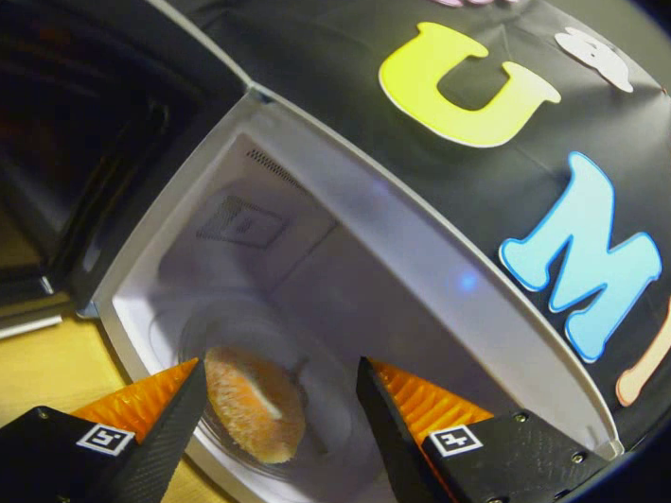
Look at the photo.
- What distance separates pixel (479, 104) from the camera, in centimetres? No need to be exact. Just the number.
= 46
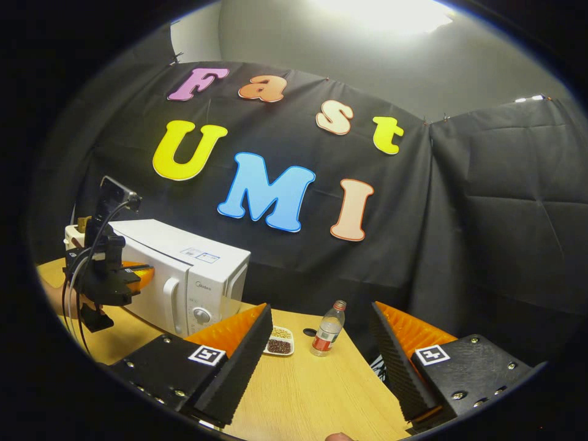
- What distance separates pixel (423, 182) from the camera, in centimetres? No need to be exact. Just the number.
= 80
